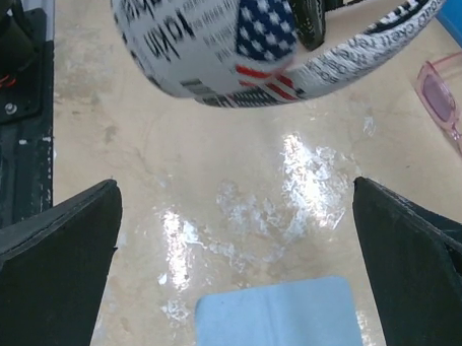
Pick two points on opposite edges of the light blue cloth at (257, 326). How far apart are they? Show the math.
Actual size: about 13.4 cm
Edge pixels: (196, 326), (357, 326)
Apparent size = 357 - 196 = 161 px
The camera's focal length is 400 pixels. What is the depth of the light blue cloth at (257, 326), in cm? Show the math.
Distance from the camera = focal length * actual size / apparent size = 400 * 13.4 / 161 = 33.3 cm
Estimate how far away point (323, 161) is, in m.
0.400
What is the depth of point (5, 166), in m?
0.453
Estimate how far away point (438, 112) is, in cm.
39.8
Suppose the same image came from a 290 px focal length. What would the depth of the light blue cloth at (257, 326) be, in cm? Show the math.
Distance from the camera = focal length * actual size / apparent size = 290 * 13.4 / 161 = 24.1 cm
